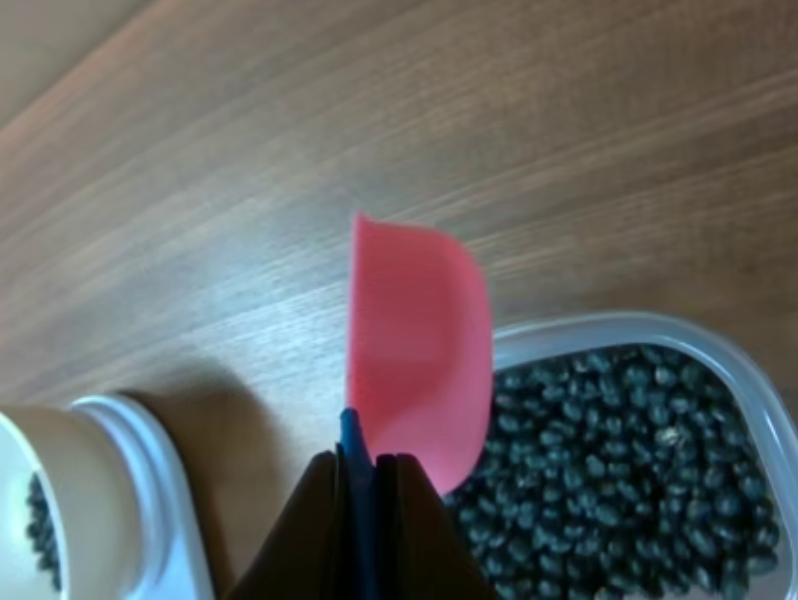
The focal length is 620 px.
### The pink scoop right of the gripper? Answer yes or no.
Yes.

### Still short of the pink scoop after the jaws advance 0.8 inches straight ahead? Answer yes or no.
Yes.

